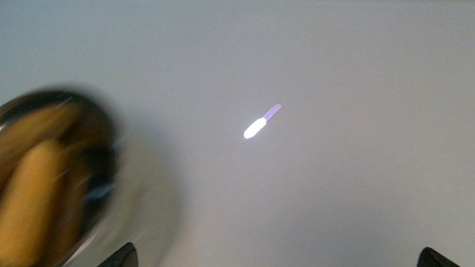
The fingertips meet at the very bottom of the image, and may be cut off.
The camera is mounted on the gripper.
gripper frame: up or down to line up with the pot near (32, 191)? Down.
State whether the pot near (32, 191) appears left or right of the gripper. Left.
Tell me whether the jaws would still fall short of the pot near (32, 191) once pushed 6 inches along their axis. Yes.
